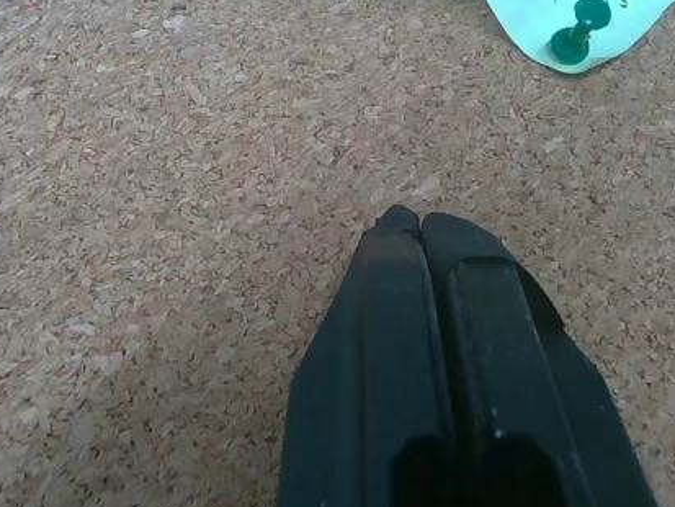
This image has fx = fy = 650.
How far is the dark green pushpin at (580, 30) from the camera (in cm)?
12.1
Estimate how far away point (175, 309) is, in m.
0.097
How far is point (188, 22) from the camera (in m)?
0.128
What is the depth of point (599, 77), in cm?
12.5
